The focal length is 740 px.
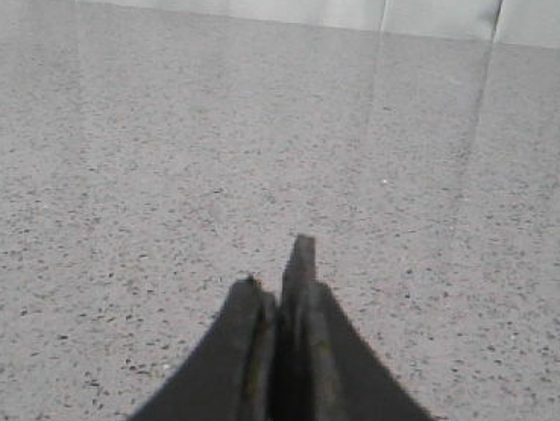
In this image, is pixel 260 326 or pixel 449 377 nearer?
pixel 260 326

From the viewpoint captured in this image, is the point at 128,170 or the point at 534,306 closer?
the point at 534,306

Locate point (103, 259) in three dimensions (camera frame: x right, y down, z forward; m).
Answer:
(-0.073, 0.020, 0.310)

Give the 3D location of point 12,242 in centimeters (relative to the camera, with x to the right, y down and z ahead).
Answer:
(-11.2, 1.3, 31.7)

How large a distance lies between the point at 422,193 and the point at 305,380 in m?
0.311

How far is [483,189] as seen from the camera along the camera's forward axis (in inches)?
16.13

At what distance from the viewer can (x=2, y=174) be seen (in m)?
0.378

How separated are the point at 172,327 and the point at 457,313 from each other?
11.1 centimetres

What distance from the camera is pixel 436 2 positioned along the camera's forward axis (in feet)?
2.444

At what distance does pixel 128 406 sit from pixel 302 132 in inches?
10.38

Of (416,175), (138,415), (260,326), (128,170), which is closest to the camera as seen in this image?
(138,415)

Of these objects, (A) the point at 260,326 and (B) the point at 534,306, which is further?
(B) the point at 534,306

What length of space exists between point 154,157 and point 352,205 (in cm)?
11.6

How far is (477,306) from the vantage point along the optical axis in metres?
0.301

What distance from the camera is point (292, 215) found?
36.2 cm

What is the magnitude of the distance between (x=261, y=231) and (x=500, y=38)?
0.511 meters

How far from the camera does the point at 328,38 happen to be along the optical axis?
71.1 cm

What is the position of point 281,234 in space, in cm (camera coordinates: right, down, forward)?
(0.1, 1.1, 34.2)

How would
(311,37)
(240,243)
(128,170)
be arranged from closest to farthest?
(240,243)
(128,170)
(311,37)

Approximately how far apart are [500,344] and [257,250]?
10.8cm

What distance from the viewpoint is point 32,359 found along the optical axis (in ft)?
0.823

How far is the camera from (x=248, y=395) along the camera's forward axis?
88mm

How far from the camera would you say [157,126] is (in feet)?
1.495
